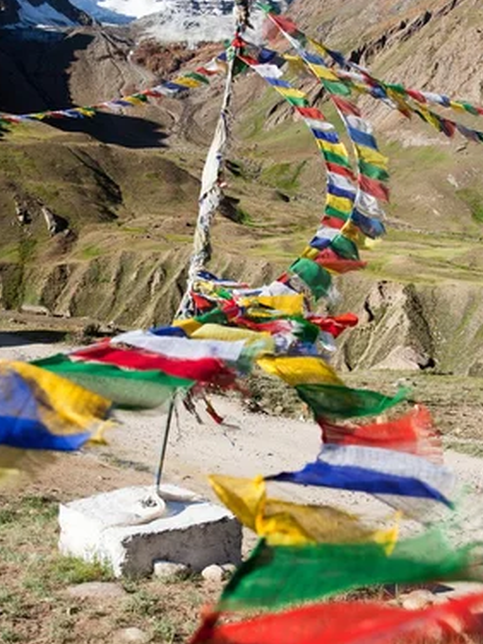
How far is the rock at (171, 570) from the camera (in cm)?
731.1
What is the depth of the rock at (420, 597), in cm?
634.8
